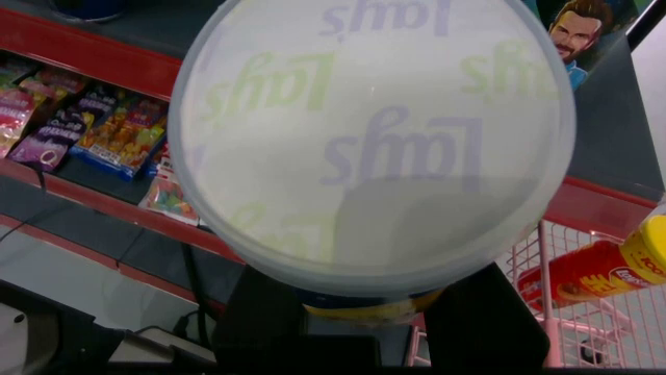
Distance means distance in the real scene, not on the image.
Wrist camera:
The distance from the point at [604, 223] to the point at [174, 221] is 66 centimeters.
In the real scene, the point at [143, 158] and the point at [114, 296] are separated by 61 centimeters, point to point.
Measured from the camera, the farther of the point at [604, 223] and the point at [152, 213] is the point at [152, 213].
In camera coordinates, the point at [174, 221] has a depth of 67 centimeters.
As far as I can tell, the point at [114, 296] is 107 centimeters from the camera.
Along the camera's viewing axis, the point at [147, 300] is 107 centimeters out.
